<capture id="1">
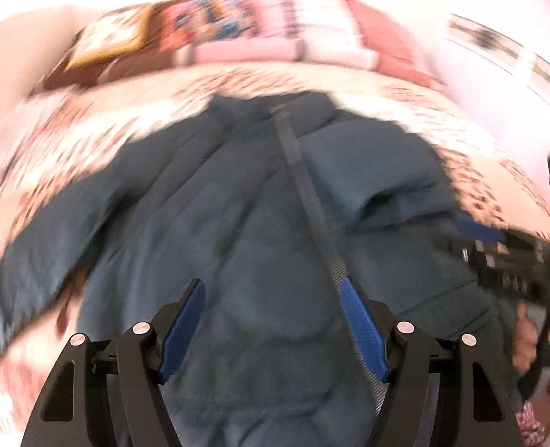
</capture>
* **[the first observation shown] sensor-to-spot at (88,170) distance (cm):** 30.9
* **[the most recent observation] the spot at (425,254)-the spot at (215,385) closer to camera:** spot at (215,385)
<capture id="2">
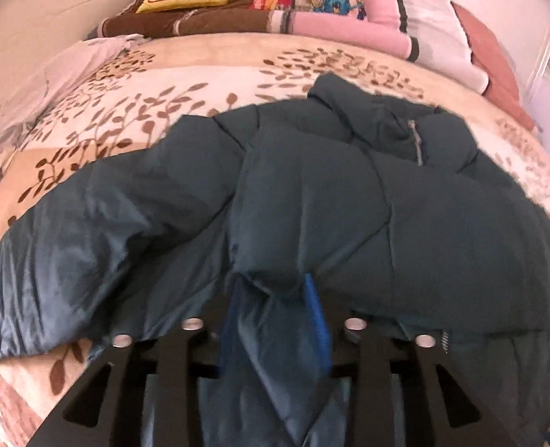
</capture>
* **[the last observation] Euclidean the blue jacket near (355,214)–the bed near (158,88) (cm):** 37.8
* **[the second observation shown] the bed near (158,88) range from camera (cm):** 32.6
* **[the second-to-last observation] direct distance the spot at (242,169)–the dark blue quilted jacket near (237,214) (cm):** 7.5
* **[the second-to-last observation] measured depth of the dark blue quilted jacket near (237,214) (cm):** 24.4
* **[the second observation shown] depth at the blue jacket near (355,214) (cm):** 15.1
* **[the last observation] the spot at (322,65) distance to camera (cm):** 40.1
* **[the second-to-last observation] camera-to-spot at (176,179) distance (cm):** 26.8
